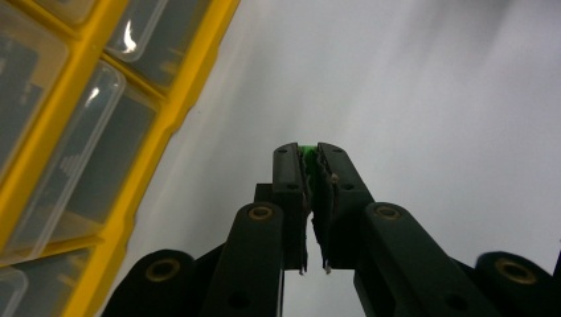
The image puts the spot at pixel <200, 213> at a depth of 243 millimetres.
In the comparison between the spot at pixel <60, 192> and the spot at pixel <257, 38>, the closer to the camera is the spot at pixel <60, 192>.
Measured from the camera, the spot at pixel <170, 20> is 199 millimetres away.
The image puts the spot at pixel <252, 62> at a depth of 258 millimetres.
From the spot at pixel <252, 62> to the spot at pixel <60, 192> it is 175 millimetres.
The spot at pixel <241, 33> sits 262 millimetres from the camera.
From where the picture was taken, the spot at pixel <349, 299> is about 226 millimetres away.
